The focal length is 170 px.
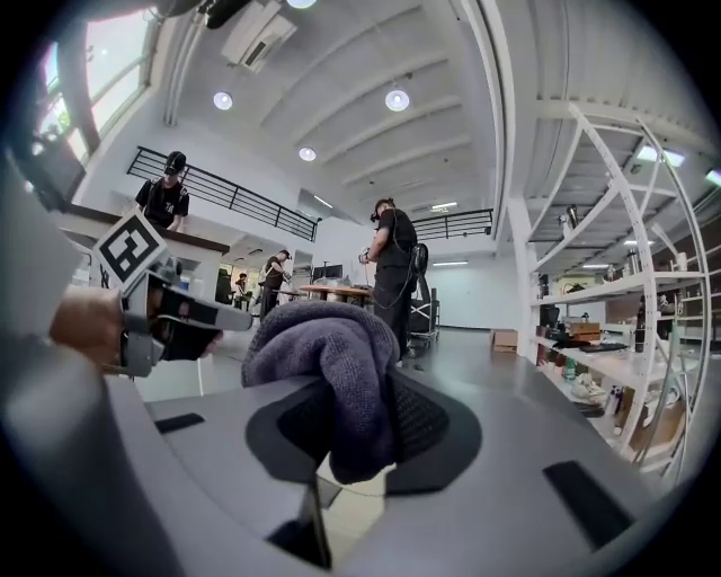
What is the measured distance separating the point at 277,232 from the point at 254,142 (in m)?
3.279

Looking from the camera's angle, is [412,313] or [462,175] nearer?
[412,313]

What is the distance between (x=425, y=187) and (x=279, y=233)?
5749mm

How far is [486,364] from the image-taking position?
5.079ft

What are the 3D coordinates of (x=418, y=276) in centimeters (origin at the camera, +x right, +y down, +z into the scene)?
(49.3, -5.9, 143.3)

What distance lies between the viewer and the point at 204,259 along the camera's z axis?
1.596ft

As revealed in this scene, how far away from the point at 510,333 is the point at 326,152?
23.263 ft

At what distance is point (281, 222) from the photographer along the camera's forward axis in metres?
5.151

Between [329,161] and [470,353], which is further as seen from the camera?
[329,161]

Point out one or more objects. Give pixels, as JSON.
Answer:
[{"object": "cloth", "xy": [322, 345]}]

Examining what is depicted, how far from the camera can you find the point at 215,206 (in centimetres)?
351.0

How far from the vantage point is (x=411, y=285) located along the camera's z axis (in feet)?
4.703

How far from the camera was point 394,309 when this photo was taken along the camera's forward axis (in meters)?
1.378

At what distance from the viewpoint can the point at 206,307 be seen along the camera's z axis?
139 mm

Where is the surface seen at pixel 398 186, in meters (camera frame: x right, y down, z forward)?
(1.482, -3.954, 6.300)

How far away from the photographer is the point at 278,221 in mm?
5113

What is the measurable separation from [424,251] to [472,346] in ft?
6.967

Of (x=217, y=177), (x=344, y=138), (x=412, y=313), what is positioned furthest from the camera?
(x=344, y=138)
